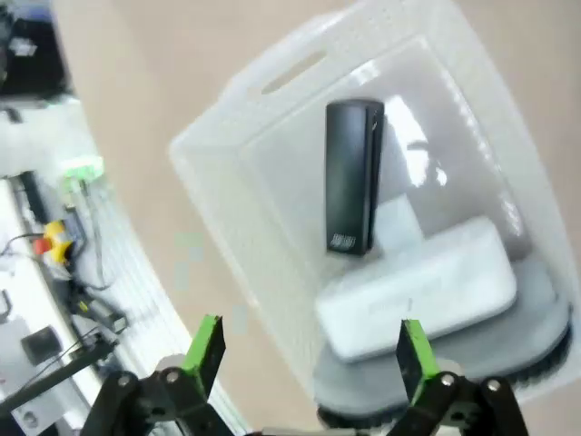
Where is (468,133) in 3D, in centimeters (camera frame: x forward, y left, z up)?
(21.6, -13.5, 6.8)

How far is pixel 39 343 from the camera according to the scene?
62.8 centimetres

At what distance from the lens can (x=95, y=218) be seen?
0.625 metres

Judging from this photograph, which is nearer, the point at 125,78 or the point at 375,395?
the point at 375,395

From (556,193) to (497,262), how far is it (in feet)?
0.331

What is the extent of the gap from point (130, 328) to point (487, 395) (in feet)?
2.520

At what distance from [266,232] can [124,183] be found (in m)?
0.218

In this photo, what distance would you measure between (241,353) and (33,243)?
2.311ft

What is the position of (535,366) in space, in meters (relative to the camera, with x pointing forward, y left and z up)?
(0.136, -0.138, -0.081)

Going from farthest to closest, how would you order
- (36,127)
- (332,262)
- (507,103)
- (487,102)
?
1. (36,127)
2. (332,262)
3. (487,102)
4. (507,103)

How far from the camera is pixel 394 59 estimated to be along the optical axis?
223mm

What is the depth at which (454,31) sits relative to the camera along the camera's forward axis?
0.485 feet

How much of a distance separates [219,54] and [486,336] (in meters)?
0.319

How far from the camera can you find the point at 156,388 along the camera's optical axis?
9.4cm

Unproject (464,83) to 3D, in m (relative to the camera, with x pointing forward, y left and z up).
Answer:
(0.186, -0.117, 0.095)

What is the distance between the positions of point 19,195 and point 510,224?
1.209 metres

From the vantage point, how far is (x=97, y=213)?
621 mm

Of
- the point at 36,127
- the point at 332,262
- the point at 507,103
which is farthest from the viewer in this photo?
the point at 36,127

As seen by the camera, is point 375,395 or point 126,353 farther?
point 126,353

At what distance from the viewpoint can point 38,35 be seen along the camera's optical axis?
1.201 metres

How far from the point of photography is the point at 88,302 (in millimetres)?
686

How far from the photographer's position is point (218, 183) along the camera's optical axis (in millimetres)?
254
